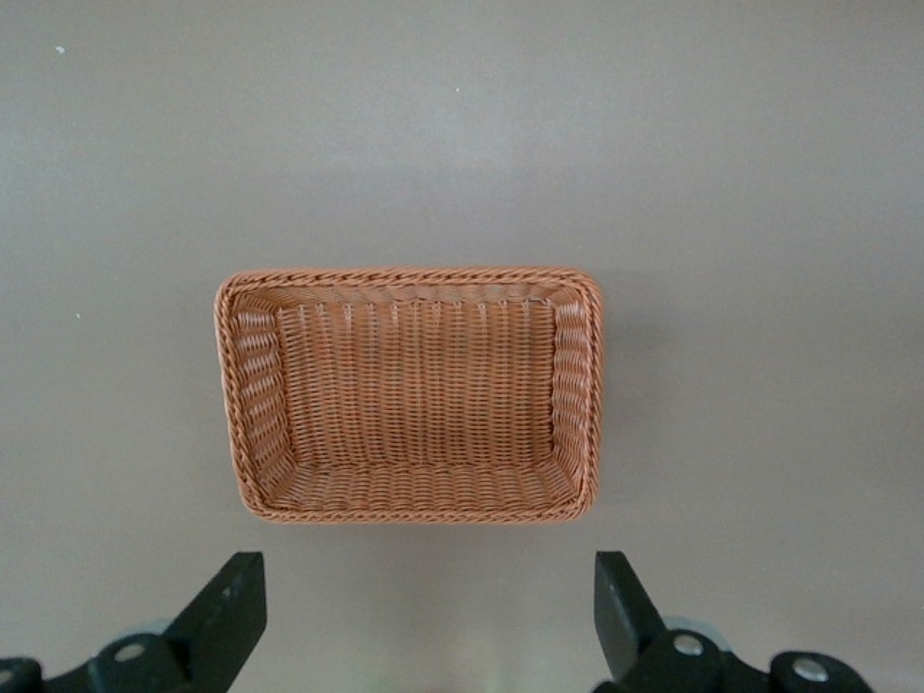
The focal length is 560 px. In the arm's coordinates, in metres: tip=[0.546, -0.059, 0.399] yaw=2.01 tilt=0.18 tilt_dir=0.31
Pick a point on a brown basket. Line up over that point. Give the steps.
Brown basket: at (396, 396)
Going straight down, the gripper lands at: (465, 311)
Error right in the picture ≈ -0.070 m
Error up in the picture ≈ -0.085 m
Picture right, in the arm's axes = (cos(yaw), sin(yaw)) = (cos(2.01), sin(2.01)) = (-0.425, 0.905)
Picture up, in the arm's axes = (-sin(yaw), cos(yaw)) = (-0.905, -0.425)
Move = error right · picture right + error up · picture up = -0.070 · (-0.425, 0.905) + (-0.085) · (-0.905, -0.425) = (0.107, -0.027) m
Goal = tip + move = (0.546, -0.059) + (0.107, -0.027) = (0.653, -0.086) m
Distance to move = √(0.107² + (-0.027)²) = 0.110 m
Lined up before moving (within 0.02 m)? 0.110 ≥ 0.02, so no
